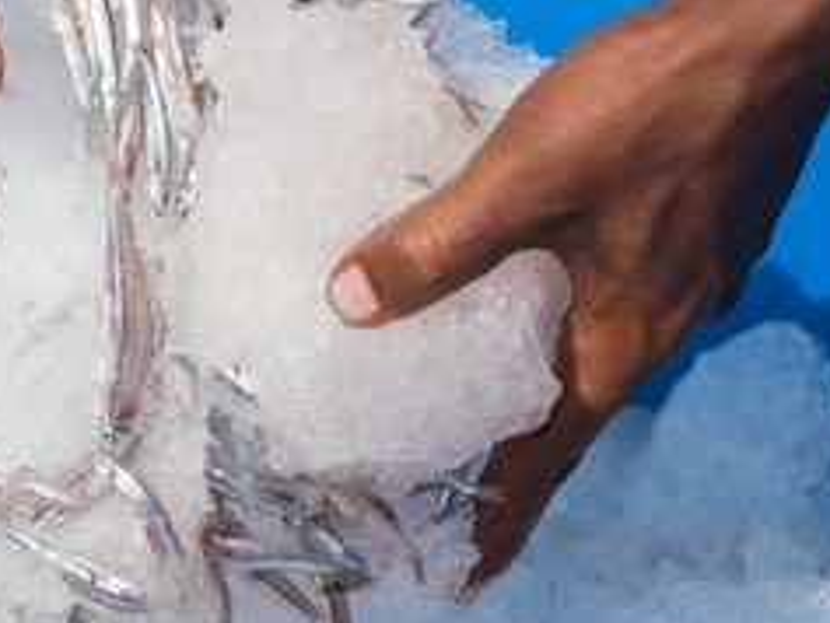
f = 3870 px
the depth at the anchovy at (x=127, y=320)? Reply in plain English.
Around 106.9 centimetres.
